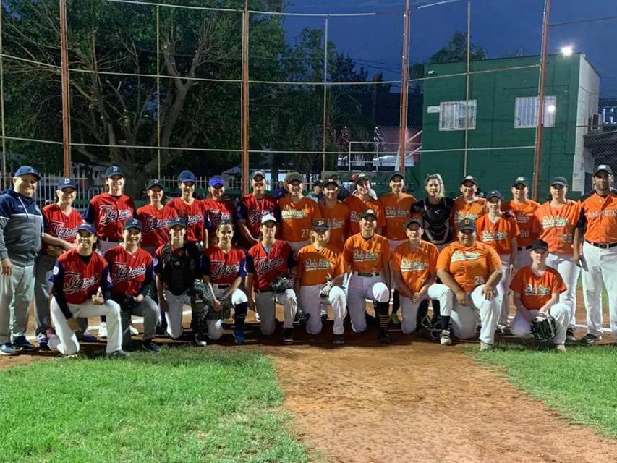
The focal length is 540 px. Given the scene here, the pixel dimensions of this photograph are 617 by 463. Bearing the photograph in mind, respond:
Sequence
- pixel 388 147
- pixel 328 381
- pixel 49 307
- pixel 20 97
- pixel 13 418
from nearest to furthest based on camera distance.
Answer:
1. pixel 13 418
2. pixel 328 381
3. pixel 49 307
4. pixel 20 97
5. pixel 388 147

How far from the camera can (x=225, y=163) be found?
25342 mm

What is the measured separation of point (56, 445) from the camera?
3036 mm

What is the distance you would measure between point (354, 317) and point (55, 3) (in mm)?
17528

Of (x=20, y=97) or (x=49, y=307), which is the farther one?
(x=20, y=97)

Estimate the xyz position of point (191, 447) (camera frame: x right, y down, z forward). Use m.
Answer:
(-0.68, 1.24, 3.09)

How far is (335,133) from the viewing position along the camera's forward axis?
83.7ft

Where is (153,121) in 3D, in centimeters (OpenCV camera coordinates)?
(-605, -428, 2088)

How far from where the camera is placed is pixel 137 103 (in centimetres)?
2008

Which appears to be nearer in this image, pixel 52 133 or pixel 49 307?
pixel 49 307

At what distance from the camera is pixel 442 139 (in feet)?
73.2

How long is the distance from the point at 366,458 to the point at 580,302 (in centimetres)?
711

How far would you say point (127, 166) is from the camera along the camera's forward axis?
20.4m

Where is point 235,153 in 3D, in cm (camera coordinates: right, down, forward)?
(-281, -299, 2059)

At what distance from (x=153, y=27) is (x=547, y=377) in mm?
17240

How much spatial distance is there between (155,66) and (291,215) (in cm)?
1529

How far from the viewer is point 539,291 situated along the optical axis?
5.87 m

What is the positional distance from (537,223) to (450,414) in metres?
3.56

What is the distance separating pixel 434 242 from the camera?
672 centimetres

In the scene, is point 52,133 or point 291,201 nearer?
point 291,201

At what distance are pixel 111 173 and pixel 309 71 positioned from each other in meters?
16.0

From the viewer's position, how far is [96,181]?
84.9 ft

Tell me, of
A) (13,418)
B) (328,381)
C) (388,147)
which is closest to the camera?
(13,418)
